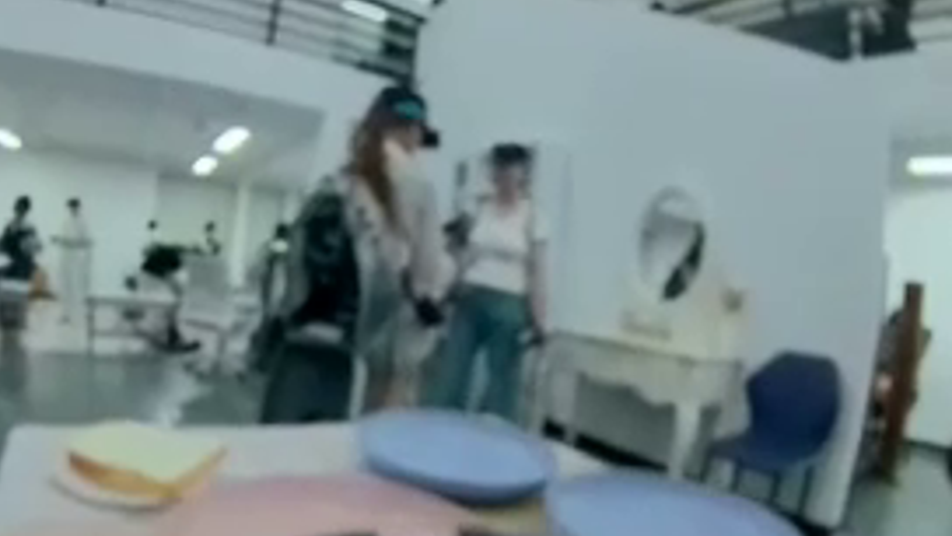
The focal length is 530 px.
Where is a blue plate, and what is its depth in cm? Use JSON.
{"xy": [456, 457], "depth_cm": 64.7}
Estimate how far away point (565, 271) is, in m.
3.254
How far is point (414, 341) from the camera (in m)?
1.493
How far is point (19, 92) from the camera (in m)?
4.268
